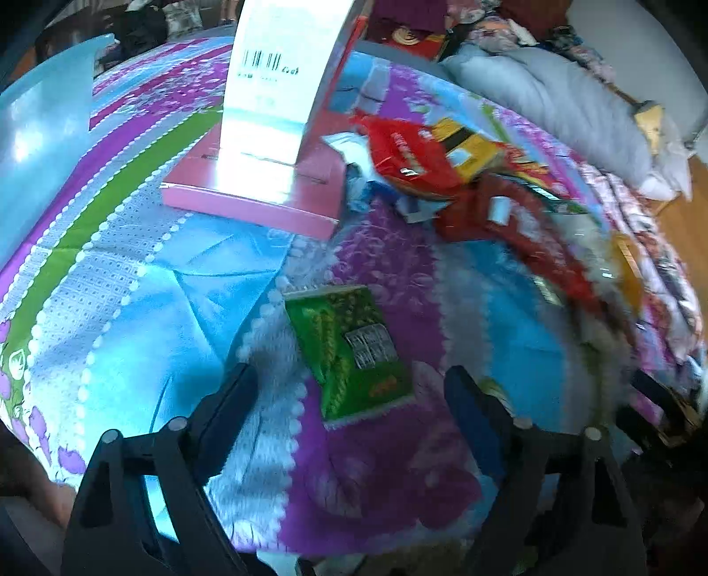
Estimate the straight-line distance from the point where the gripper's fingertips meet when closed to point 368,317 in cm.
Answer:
2.9

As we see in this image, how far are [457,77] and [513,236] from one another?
887 mm

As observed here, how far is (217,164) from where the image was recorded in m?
0.15

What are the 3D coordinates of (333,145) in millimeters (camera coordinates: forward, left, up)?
(202, 16, 125)

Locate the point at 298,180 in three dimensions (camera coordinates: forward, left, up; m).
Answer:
(0.168, 0.036, 0.076)

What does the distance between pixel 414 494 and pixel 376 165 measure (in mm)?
196

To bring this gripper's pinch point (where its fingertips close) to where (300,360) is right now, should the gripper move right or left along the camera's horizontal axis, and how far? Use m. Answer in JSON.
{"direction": "left", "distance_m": 0.025}

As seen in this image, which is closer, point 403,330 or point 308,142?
point 403,330

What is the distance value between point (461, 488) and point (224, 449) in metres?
0.13

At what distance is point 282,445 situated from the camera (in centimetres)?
10.4

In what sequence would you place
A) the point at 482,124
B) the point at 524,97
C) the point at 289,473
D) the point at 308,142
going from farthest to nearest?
the point at 524,97 > the point at 482,124 > the point at 308,142 > the point at 289,473

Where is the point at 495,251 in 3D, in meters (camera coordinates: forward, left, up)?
(0.220, -0.129, 0.040)

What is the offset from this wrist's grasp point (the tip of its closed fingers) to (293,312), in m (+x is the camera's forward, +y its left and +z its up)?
(0.005, 0.030, 0.026)

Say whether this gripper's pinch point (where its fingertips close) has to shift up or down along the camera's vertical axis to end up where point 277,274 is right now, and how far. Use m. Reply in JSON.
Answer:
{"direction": "up", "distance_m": 0.046}

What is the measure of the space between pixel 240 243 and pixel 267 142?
0.239 ft

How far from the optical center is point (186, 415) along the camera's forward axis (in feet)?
0.31

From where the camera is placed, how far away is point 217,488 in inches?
3.33

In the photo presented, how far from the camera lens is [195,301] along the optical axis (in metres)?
0.12

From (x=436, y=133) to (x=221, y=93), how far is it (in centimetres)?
28.1

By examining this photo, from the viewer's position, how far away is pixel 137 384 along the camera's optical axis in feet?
0.29

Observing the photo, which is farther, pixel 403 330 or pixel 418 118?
pixel 418 118

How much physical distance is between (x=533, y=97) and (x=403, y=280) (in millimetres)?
936

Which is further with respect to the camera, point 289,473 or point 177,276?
point 177,276

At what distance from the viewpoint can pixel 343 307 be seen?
0.474ft

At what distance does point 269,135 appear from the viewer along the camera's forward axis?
0.495 ft

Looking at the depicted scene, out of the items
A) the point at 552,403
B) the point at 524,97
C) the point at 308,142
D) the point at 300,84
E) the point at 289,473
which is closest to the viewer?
the point at 289,473

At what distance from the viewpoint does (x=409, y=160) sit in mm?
168
